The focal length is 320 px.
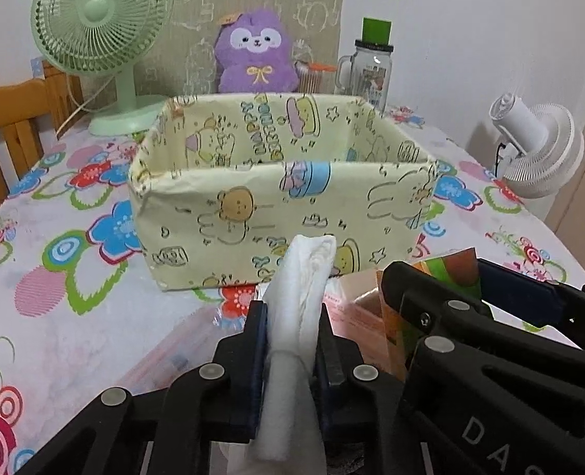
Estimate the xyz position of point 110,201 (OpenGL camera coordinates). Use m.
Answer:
(-0.196, 0.038, -0.303)

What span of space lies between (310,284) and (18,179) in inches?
33.33

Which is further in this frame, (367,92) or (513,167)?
(513,167)

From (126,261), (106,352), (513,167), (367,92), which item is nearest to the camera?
(106,352)

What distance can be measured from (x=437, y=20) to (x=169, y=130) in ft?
2.287

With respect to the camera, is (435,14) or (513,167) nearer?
(435,14)

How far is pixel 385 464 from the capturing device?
0.150 feet

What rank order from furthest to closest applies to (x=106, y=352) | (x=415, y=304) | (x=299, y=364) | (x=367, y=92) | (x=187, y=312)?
(x=367, y=92), (x=187, y=312), (x=106, y=352), (x=415, y=304), (x=299, y=364)

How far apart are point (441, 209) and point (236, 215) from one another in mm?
248

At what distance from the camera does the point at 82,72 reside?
0.350 metres

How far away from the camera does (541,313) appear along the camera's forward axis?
0.103m

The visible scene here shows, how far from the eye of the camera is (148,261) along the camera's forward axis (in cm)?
19.7

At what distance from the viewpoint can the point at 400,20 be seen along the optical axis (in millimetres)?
567

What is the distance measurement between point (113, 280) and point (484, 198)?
0.422 metres

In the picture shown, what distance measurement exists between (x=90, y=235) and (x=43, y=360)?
135 millimetres

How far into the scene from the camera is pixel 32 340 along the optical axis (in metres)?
0.169

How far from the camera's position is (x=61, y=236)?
0.839 feet

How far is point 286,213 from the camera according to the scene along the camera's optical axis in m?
0.188

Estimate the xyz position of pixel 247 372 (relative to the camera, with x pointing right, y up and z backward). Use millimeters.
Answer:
(-11, -33, -73)

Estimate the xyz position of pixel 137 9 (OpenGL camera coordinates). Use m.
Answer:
(-0.207, 0.307, -0.311)

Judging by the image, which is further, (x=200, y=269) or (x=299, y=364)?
(x=200, y=269)

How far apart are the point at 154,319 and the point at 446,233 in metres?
0.274

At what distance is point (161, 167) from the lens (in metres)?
0.211
